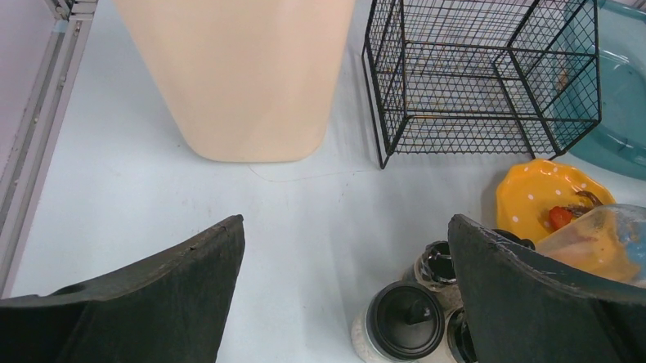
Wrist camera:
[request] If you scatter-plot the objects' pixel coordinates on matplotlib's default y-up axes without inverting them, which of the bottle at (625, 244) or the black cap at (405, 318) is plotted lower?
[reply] the bottle
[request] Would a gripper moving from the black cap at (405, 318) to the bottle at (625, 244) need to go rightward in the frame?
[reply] yes
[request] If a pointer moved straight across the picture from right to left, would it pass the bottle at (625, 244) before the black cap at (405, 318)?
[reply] yes
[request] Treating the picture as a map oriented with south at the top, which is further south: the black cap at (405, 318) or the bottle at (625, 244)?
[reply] the bottle
